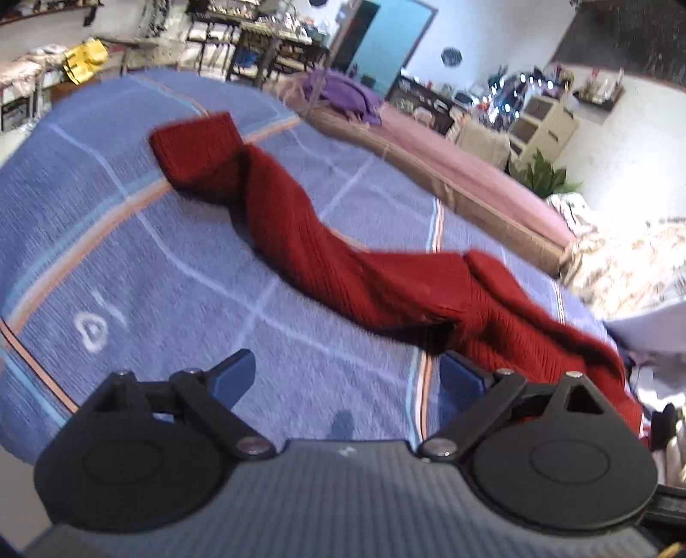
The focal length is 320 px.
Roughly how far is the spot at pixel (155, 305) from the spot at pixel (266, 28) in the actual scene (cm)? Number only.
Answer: 327.4
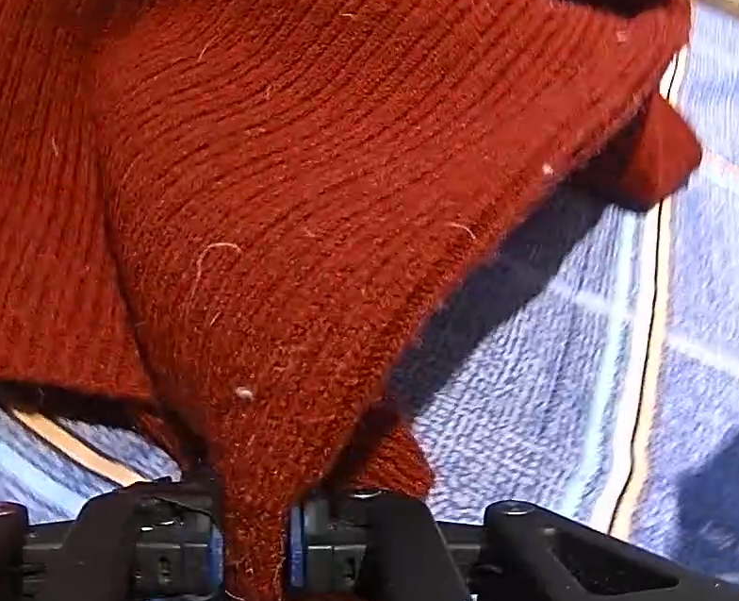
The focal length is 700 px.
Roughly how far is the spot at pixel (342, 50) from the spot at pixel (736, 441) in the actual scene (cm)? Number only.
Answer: 16.8
